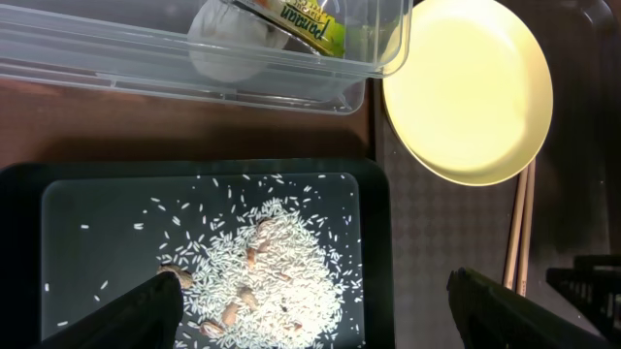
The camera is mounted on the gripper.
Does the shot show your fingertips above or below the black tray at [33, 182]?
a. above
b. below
b. below
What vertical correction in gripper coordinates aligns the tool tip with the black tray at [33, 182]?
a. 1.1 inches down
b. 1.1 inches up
a. 1.1 inches down
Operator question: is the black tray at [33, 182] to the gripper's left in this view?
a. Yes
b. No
a. Yes
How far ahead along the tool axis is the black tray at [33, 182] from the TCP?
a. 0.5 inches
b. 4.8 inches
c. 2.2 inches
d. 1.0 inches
b. 4.8 inches
